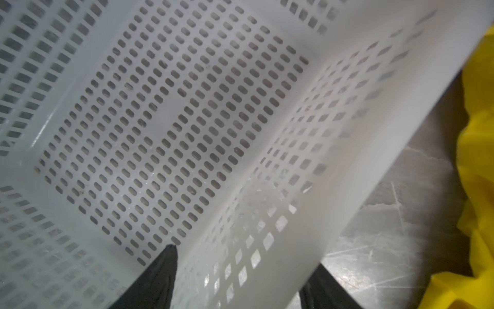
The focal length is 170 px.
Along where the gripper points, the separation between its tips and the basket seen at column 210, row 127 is 0.105 meters.
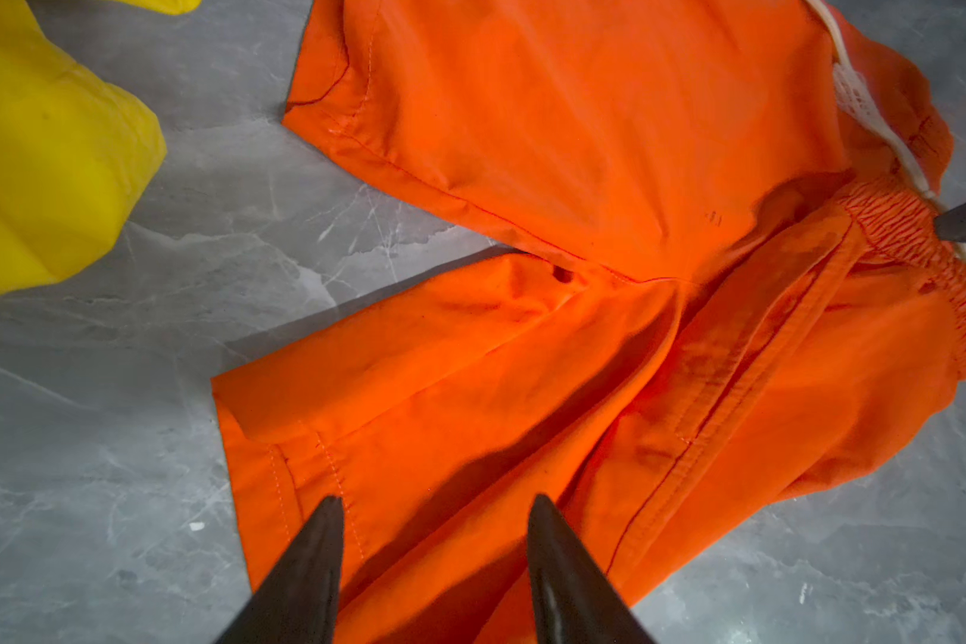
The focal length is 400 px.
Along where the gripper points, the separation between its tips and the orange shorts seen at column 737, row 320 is 0.141 meters.
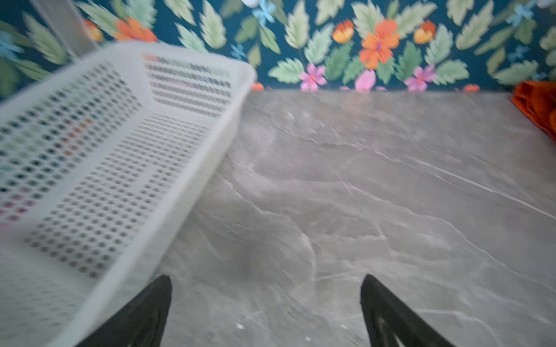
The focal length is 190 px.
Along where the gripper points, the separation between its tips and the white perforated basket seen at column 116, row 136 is 0.257 meters.
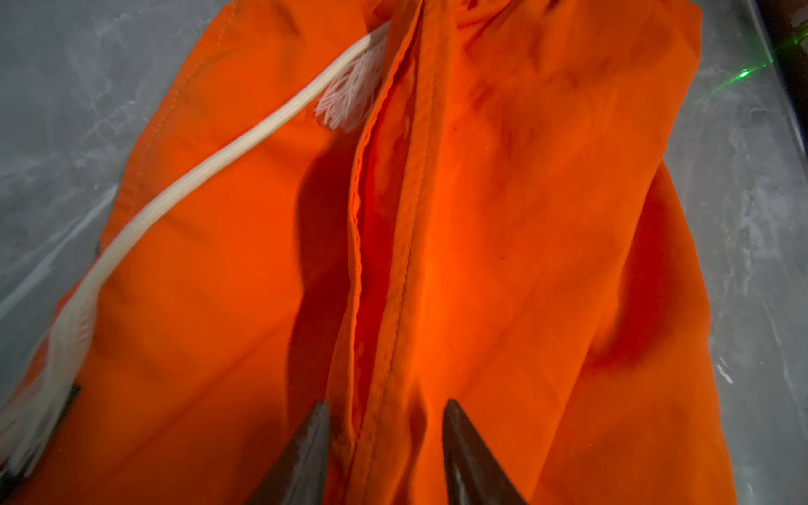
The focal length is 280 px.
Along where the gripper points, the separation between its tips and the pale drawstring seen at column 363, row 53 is 0.106 meters.
